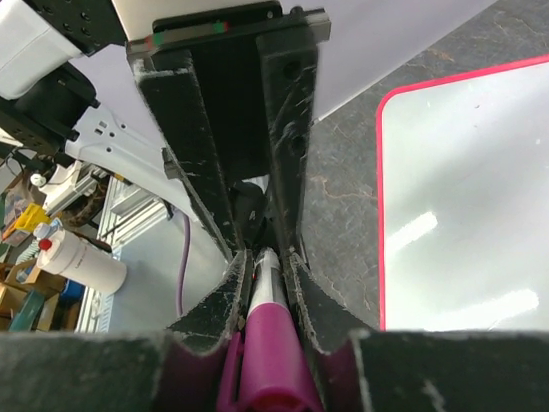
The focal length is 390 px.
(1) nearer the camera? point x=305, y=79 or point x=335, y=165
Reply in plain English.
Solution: It's point x=305, y=79.
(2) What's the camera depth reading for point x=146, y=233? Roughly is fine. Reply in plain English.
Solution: Depth: 914mm.
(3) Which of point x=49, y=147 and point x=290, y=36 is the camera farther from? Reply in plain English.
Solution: My answer is point x=49, y=147.
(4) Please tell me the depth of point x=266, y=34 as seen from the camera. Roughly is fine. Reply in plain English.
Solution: Approximately 143mm.
